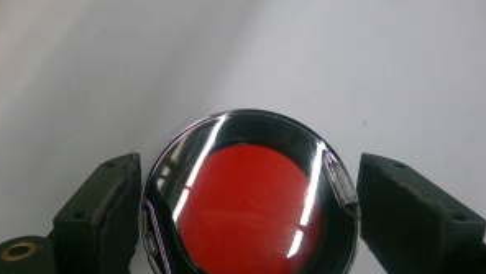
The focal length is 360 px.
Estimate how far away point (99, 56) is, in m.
0.165
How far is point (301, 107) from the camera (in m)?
0.163
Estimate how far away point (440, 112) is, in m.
0.168
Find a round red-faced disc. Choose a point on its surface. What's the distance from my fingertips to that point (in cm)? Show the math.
Where the fingertips would meet: at (248, 179), depth ≈ 11.4 cm
Round red-faced disc: at (248, 233), depth ≈ 8.2 cm
Ahead = object depth - fingertip depth = 8.2 - 11.4 = -3.2 cm
Right of the fingertips ≈ -0.3 cm
Down from the fingertips ≈ 1.1 cm
Distance = √(ahead² + right² + down²) = √((-3.2)² + (-0.3)² + 1.1²) = 3.4 cm
